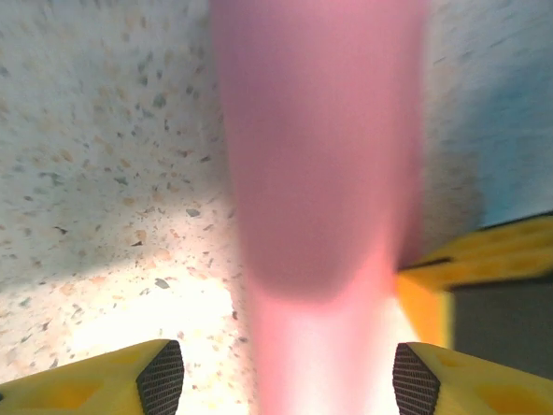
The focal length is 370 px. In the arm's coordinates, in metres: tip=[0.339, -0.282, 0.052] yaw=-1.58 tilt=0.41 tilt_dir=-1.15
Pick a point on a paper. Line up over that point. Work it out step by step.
Paper: pixel (320, 187)
Where the gripper would land: (245, 286)
Gap right in the image: about 0.027 m
Gap up in the image: about 0.035 m
Image right, in the arm's axes = (cos(yaw), sin(yaw)) = (cos(-1.58), sin(-1.58)) = (-0.009, -1.000)
Image up, in the arm's axes = (-sin(yaw), cos(yaw)) = (1.000, -0.009)
Move = gap right * image right + gap up * image up = 0.027 * (-0.009, -1.000) + 0.035 * (1.000, -0.009) = (0.035, -0.027) m
Target = tip + move = (0.339, -0.282) + (0.035, -0.027) = (0.374, -0.309) m
Distance to move = sqrt(0.035^2 + (-0.027)^2) = 0.044 m
Lined up before moving (within 0.02 m)? 0.044 >= 0.02, so no
